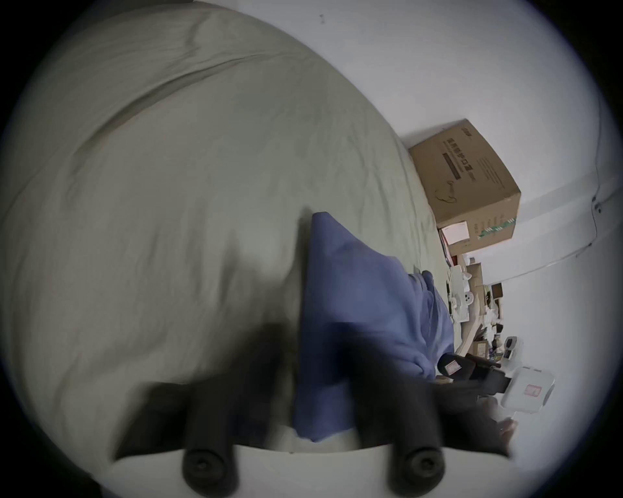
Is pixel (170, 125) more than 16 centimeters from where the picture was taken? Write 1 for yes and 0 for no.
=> 0
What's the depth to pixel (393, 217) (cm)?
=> Looks like 29.5 centimeters.
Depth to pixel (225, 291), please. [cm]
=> Approximately 9.0 centimeters.
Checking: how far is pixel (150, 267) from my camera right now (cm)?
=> Roughly 6.5 centimeters.
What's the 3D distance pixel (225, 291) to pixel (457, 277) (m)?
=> My estimate is 1.022 meters.
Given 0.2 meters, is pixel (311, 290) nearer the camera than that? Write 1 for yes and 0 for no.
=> 1
